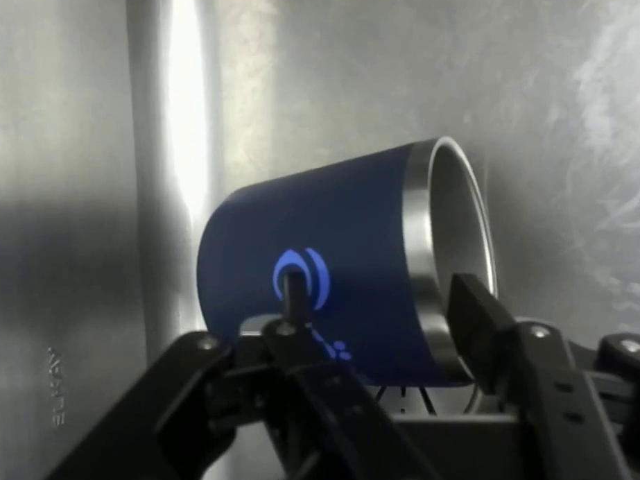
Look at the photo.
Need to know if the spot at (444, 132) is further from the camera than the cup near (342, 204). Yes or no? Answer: yes
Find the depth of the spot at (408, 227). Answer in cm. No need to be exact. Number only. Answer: 15
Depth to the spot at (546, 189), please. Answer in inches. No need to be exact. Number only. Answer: 8
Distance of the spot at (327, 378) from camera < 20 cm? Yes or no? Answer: yes
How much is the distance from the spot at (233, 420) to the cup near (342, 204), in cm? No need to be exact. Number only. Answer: 8
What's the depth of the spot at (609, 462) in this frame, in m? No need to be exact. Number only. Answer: 0.08
